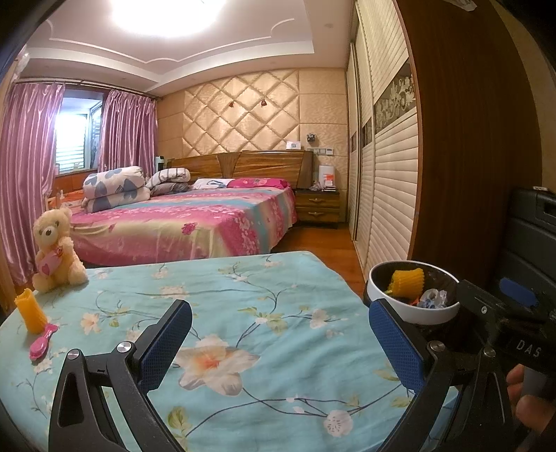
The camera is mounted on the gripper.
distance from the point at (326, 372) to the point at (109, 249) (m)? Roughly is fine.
1.20
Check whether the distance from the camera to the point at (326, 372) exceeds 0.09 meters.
yes
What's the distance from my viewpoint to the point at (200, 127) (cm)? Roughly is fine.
294
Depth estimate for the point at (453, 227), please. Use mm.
492
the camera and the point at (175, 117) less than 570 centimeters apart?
yes
